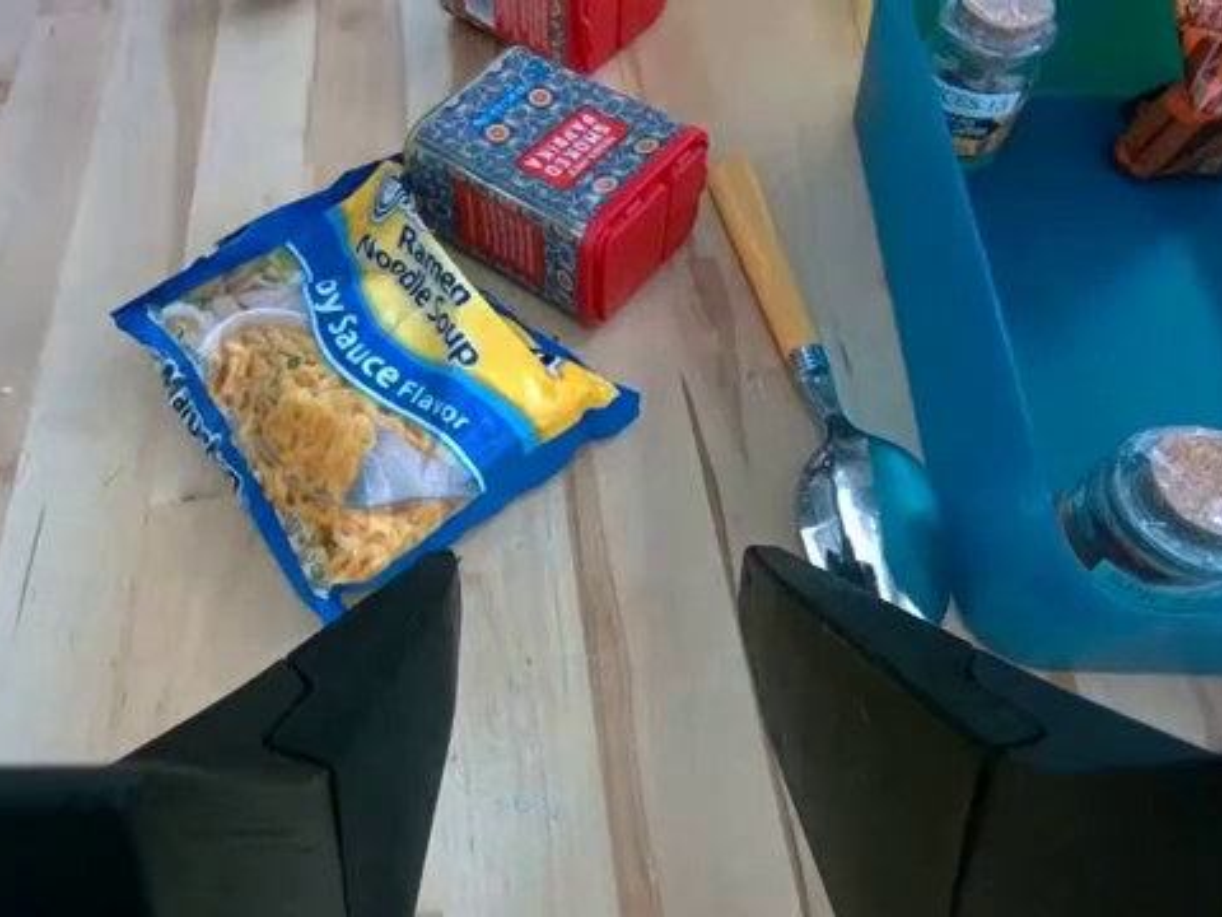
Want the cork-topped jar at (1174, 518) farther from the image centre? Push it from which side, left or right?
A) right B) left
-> B)
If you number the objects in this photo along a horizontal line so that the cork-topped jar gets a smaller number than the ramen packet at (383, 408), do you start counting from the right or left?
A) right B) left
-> A)
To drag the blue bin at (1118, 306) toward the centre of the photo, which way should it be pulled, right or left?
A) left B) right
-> A)
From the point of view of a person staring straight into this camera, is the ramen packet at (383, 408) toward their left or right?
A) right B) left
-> A)
